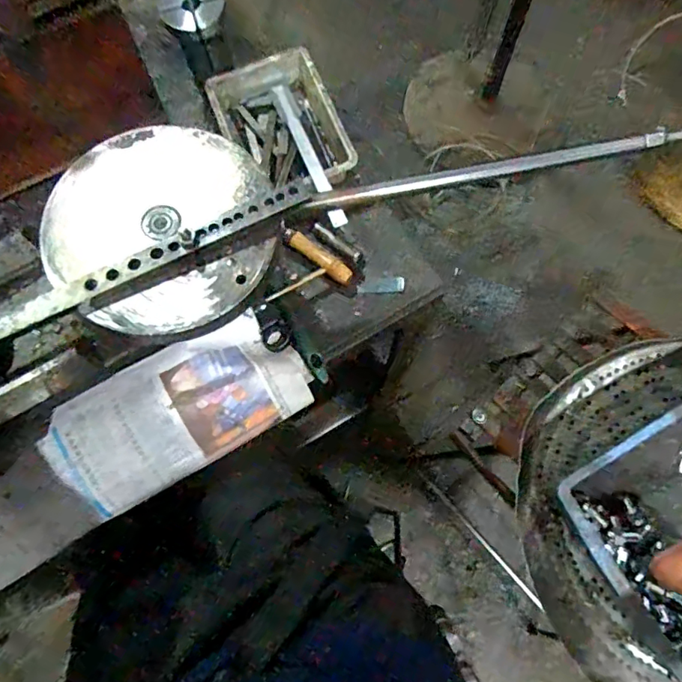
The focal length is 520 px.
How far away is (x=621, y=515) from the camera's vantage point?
52.4cm

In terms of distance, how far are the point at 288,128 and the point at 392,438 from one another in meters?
0.372

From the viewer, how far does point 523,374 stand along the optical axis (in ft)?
1.990

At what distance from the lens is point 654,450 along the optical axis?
55.2 cm

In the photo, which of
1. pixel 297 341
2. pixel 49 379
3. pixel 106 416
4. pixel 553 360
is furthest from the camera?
pixel 553 360

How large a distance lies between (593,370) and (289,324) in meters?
0.337

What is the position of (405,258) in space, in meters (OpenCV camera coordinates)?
(0.069, -0.089, 0.563)

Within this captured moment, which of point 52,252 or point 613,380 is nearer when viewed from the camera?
point 52,252

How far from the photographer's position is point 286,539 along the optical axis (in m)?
0.540

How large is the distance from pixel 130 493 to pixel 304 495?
17.9 cm

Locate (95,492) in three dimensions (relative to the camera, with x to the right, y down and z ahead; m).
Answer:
(-0.225, 0.138, 0.476)

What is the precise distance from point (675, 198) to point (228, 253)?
4.545 feet

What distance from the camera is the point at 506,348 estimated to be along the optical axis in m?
0.618

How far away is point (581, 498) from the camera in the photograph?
51.6 centimetres

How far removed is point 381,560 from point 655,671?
0.277 metres

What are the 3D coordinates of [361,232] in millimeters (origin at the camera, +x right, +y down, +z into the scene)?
(23, -120, 575)

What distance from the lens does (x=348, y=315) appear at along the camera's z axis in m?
0.552

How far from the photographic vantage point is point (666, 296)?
1.420 metres

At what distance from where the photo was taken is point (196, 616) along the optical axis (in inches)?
18.98

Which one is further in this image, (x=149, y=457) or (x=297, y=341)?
(x=297, y=341)

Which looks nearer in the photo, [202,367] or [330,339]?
[202,367]

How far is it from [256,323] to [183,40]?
33.2 centimetres

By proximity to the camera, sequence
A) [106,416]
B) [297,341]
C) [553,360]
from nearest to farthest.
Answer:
[106,416] < [297,341] < [553,360]
